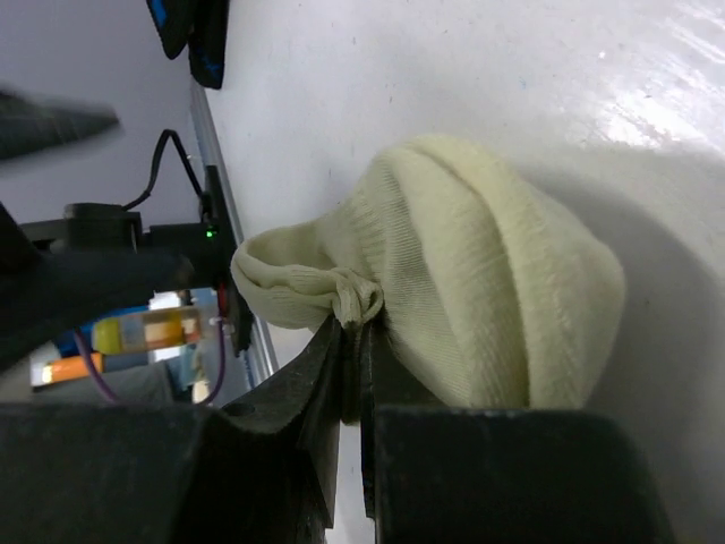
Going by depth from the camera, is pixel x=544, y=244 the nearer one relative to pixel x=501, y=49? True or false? true
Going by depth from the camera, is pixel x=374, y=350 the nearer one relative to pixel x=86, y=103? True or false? true
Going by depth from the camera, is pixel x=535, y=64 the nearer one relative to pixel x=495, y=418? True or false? false
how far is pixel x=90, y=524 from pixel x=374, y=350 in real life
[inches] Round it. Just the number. 3
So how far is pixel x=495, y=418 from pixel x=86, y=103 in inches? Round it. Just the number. 27
